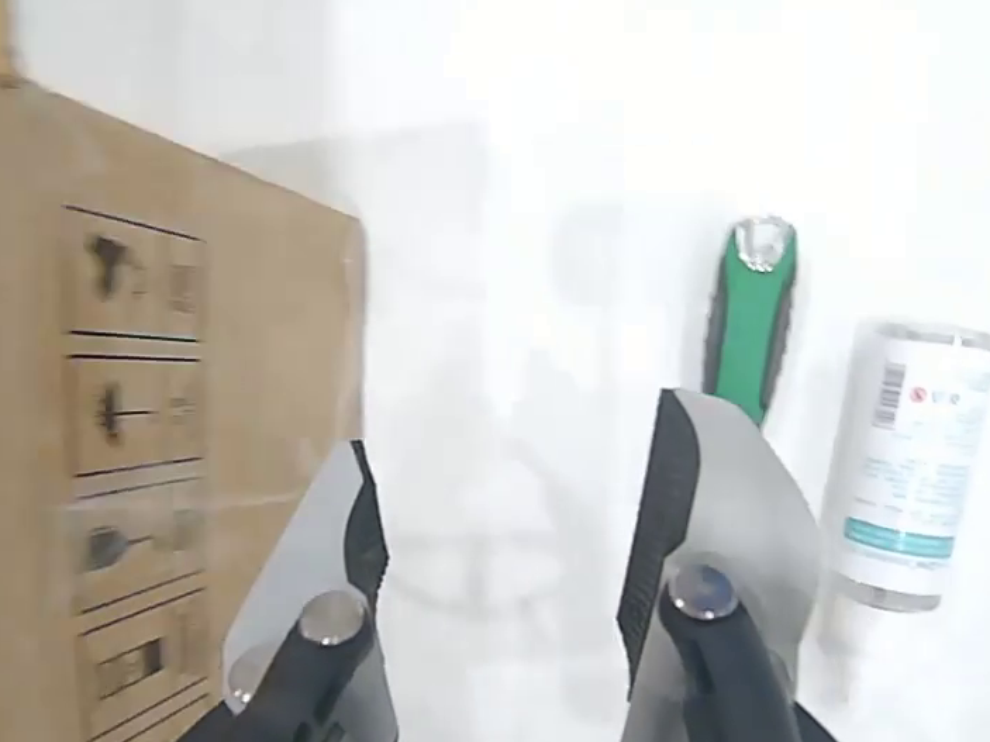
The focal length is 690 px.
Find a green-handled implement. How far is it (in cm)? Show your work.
Pixel: (754, 335)
Endpoints: (712, 314), (787, 325)
Size in pixels = sqrt((787 - 712)^2 + (325 - 314)^2) = 76 px
Physical size: about 2.6 cm
Depth = focal length * physical size / size in pixels = 690 * 2.6 / 76 = 23.6 cm
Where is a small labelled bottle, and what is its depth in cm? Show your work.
Pixel: (917, 465)
Endpoints: (875, 607), (931, 326)
Size in pixels = sqrt((931 - 875)^2 + (607 - 326)^2) = 287 px
Physical size: about 9.5 cm
Depth = focal length * physical size / size in pixels = 690 * 9.5 / 287 = 22.8 cm
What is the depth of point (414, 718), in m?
0.33
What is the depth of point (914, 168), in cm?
23.9
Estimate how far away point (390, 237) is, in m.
0.31
